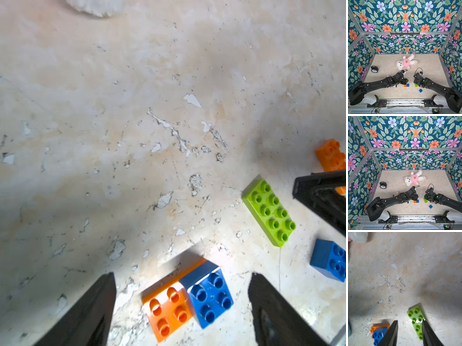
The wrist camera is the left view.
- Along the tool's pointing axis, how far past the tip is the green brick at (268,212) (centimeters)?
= 10.2
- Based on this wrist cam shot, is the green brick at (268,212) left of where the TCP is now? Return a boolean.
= false
